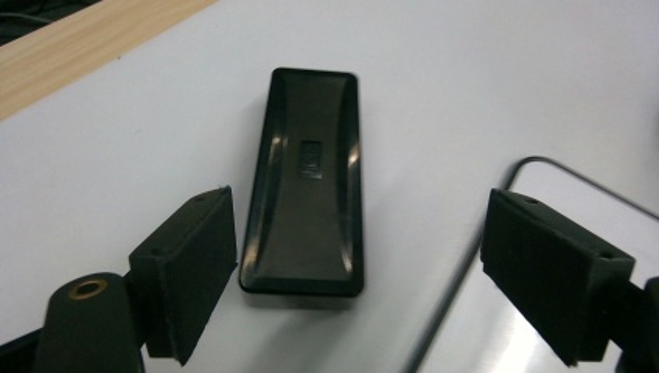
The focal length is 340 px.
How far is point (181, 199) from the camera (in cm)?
17.5
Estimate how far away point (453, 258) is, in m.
0.169
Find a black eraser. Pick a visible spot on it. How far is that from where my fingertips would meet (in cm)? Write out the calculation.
Where the fingertips would meet: at (358, 209), depth: about 11.4 cm
Black eraser: at (306, 182), depth: about 15.3 cm
Forward = object depth - fingertip depth = 15.3 - 11.4 = 3.9 cm
Right of the fingertips: about -2.0 cm
Down from the fingertips: about -0.9 cm
Straight-line distance = sqrt(forward^2 + right^2 + down^2) = sqrt(3.9^2 + (-2.0)^2 + (-0.9)^2) = 4.5 cm
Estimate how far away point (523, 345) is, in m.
0.148
